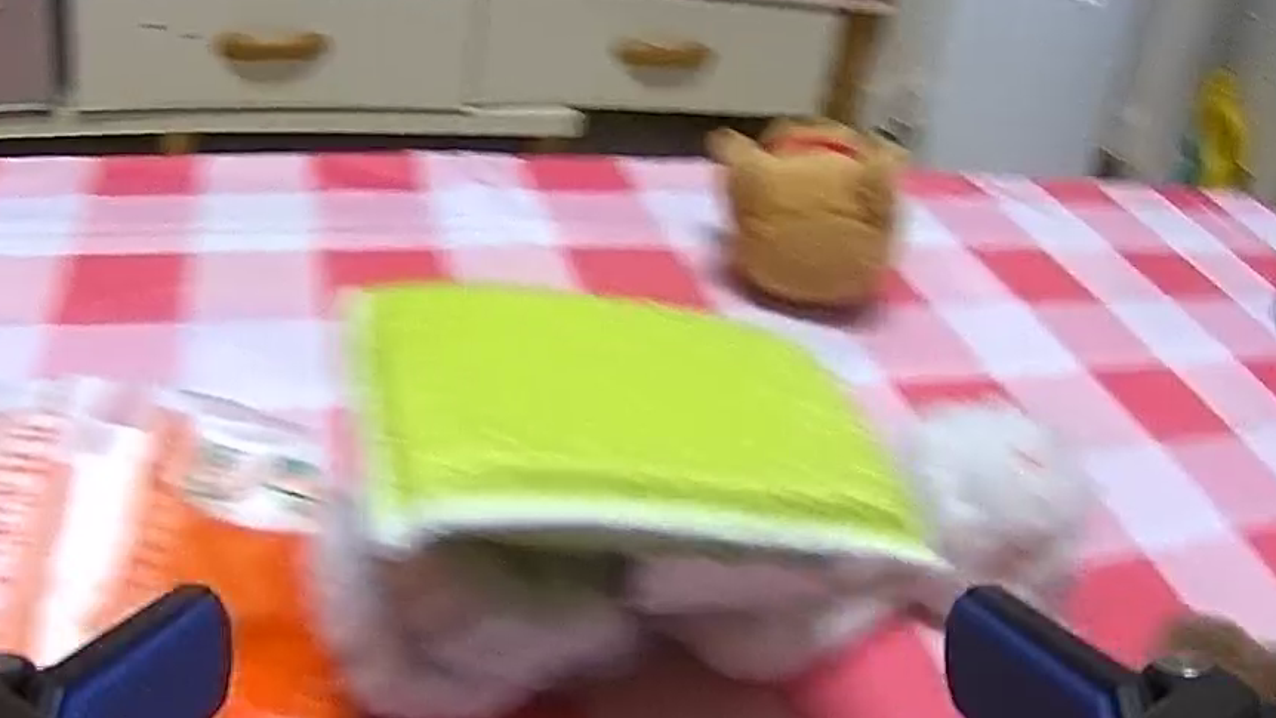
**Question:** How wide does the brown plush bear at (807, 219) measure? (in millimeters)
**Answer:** 69 mm

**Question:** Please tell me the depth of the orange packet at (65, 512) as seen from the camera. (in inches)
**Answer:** 7.7 in

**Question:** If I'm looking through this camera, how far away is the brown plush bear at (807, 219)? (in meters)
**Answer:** 0.420 m

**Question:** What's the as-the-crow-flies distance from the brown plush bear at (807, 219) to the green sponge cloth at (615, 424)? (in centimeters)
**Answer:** 23.1 cm

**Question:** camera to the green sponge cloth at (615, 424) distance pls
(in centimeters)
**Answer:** 21.1 cm

